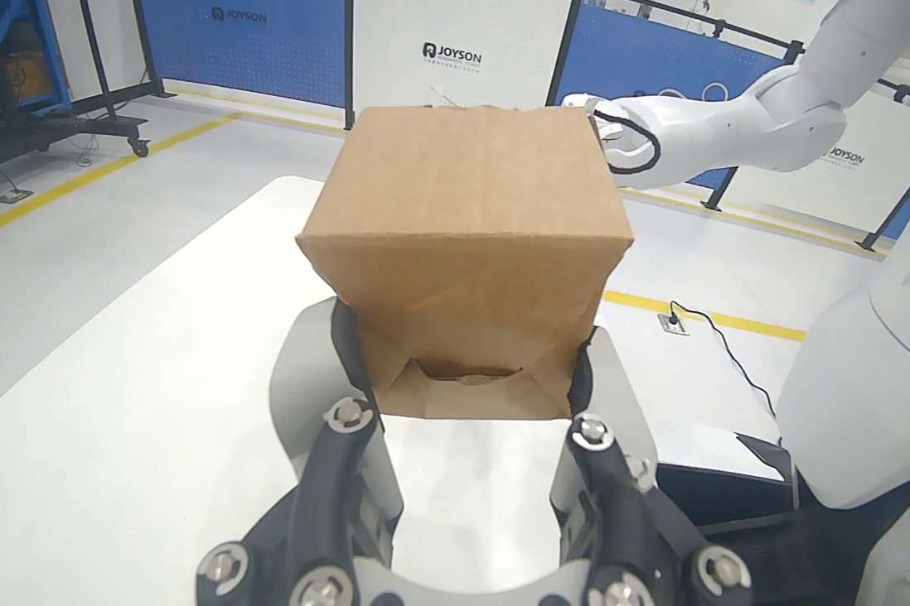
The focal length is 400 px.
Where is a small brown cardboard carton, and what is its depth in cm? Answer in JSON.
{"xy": [473, 235], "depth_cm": 8.6}
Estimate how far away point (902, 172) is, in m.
2.802
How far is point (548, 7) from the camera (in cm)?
241.9
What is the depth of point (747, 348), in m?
1.705
